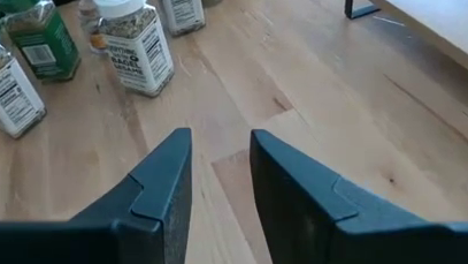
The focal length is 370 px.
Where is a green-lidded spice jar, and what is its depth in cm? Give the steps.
Location: (36, 30)
Edge pixels: (15, 44), (62, 21)
Size in pixels = √((62 - 15)² + (44 - 21)²) = 52 px
Real size ≈ 5.3 cm
Distance from the camera = focal length × real size / size in pixels = 370 × 5.3 / 52 = 37.7 cm
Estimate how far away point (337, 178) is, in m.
0.07
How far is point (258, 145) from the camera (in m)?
0.09
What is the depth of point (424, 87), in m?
0.31
